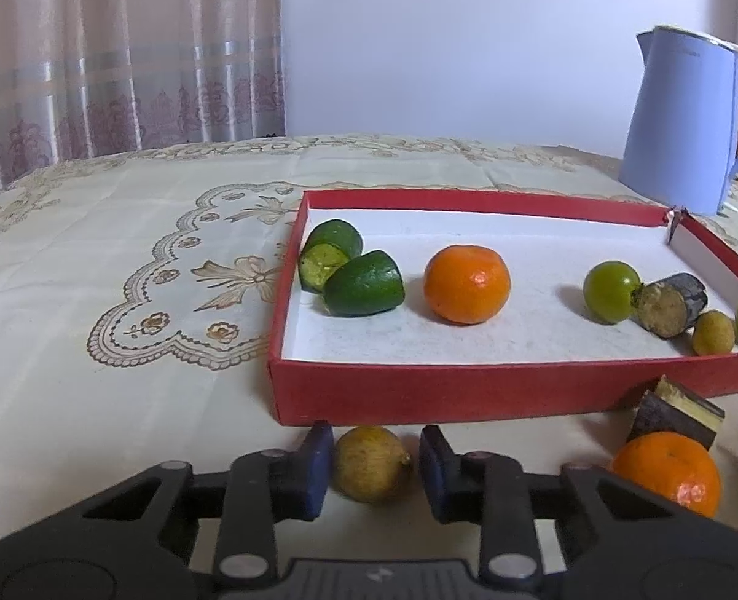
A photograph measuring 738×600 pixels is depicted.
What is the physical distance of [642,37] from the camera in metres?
0.44

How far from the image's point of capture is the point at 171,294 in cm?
25.9

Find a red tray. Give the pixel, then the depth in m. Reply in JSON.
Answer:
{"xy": [454, 393], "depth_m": 0.165}

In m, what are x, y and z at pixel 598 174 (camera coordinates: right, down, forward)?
(0.303, -0.170, 0.540)

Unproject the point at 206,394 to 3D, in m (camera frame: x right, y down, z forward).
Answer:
(-0.071, 0.041, 0.188)

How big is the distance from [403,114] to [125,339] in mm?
1109

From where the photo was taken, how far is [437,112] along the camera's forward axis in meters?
1.14

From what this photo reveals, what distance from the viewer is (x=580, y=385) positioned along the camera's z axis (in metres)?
0.17

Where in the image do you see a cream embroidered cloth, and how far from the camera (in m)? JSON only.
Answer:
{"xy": [54, 316], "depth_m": 0.237}

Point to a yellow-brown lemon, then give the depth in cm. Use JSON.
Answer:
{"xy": [371, 463], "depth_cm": 13.6}

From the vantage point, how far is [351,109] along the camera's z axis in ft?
3.99

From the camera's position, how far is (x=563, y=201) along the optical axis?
32.5cm

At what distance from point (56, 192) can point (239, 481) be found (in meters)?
0.54

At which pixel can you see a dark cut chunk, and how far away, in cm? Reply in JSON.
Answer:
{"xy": [672, 303], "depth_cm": 21.8}

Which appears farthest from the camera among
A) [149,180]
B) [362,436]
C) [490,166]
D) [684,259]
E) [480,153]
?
[480,153]

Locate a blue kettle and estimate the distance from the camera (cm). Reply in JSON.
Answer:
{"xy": [694, 125], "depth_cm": 41.6}

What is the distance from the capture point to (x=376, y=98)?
1.17 meters

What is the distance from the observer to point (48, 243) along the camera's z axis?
0.33m

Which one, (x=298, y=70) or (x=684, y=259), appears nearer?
(x=684, y=259)

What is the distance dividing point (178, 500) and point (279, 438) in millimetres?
90

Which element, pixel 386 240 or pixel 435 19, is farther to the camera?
pixel 435 19

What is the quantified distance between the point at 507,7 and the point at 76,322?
1129mm
